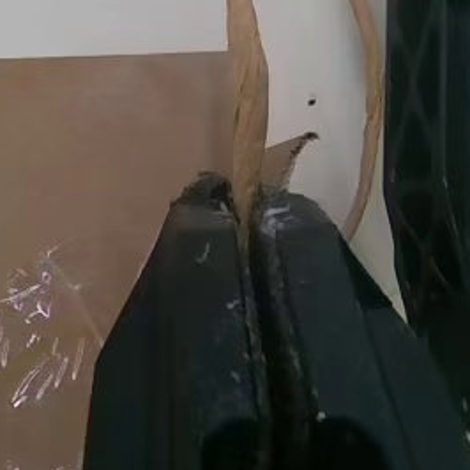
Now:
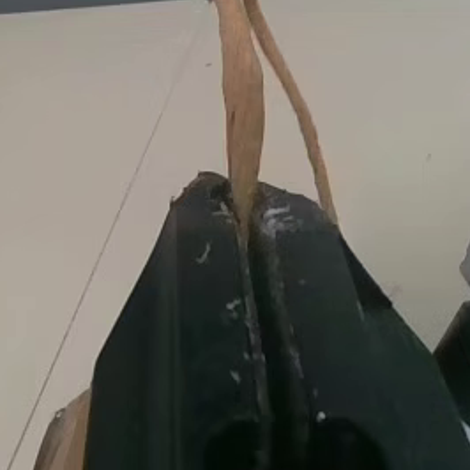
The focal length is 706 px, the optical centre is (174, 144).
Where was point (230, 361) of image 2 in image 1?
on the gripper
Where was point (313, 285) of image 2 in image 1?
on the gripper
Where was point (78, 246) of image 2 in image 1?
out of view
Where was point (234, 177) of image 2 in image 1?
on the gripper
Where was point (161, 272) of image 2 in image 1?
on the gripper
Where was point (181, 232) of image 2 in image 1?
on the gripper
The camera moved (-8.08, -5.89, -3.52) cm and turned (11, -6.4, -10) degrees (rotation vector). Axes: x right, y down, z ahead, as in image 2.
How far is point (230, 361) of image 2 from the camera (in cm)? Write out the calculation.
In image 1: it moves with the camera, so can't triangulate
Depth ≈ 6.1 cm
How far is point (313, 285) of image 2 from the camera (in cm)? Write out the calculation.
In image 1: it moves with the camera, so can't triangulate
Depth ≈ 6.9 cm
